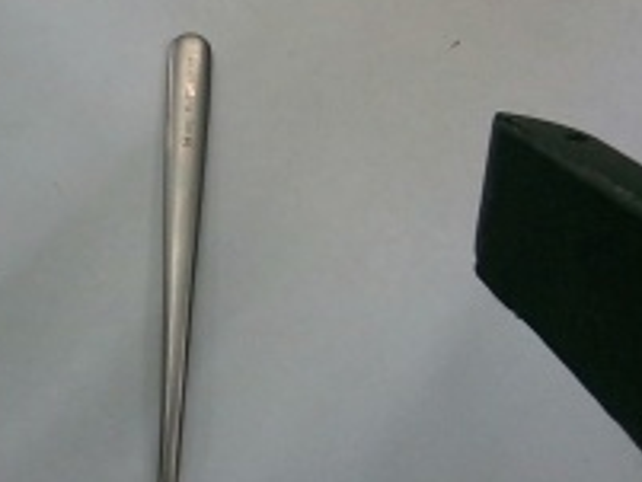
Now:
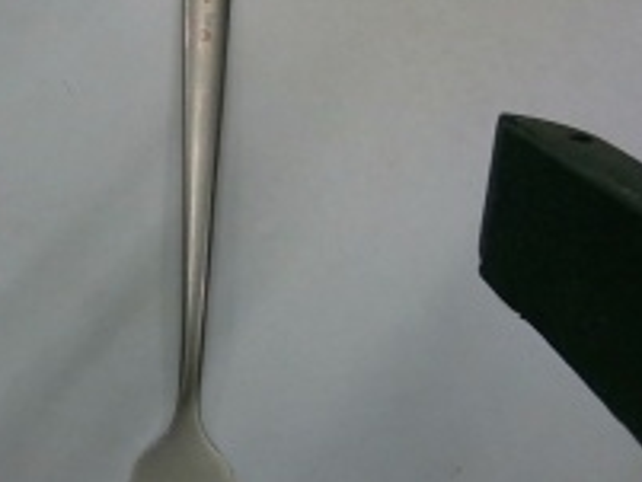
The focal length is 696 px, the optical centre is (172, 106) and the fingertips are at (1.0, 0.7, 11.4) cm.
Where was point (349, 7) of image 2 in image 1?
[319, 114]
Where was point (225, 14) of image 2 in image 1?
[204, 121]
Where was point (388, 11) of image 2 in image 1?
[355, 116]
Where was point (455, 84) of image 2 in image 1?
[417, 184]
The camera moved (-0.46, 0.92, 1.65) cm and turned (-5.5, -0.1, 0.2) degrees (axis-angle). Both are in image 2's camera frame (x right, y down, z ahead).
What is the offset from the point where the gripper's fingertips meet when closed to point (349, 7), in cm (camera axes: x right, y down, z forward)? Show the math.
Same point in image 1: (319, 114)
Lens distortion: small
With the camera's turn undone = (319, 114) rotated by (5.5, 0.1, -0.2) degrees = (321, 47)
Disparity in y = 47 - 7 = 40 px
Pixels from centre = 47 - 106 = -59 px
Depth = (focal length · move down - pixels from centre · move ahead) / disparity = (696 · 0.92 - (-59) · 1.65) / 40 = (640.32 - (-97.35)) / 40 = 737.67 / 40 = 18.4 cm
Right of the camera = (x - centre x) · depth / focal length = (349 - 172) · 18.4 / 696 = 4.7 cm
Down from the camera = (y - centre y) · depth / focal length = (7 - 106) · 18.4 / 696 = -2.6 cm
Offset = (right, down, depth) - fingertips = (4.7, -2.6, 18.4) - (1.0, 0.7, 11.4) = (3.7, -3.3, 7.0) cm
Between the fingers? no
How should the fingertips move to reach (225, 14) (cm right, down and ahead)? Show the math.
Same point in image 1: (204, 121)
Lens distortion: small
With the camera's turn undone = (204, 121) rotated by (5.5, 0.1, -0.2) degrees = (205, 54)
Disparity in y = 54 - 14 = 40 px
Pixels from centre = 54 - 106 = -52 px
Depth = (focal length · move down - pixels from centre · move ahead) / disparity = (696 · 0.92 - (-52) · 1.65) / 40 = (640.32 - (-85.8)) / 40 = 726.12 / 40 = 18.2 cm
Right of the camera = (x - centre x) · depth / focal length = (225 - 172) · 18.2 / 696 = 1.4 cm
Down from the camera = (y - centre y) · depth / focal length = (14 - 106) · 18.2 / 696 = -2.4 cm
Offset = (right, down, depth) - fingertips = (1.4, -2.4, 18.2) - (1.0, 0.7, 11.4) = (0.4, -3.1, 6.8) cm
Between the fingers? no
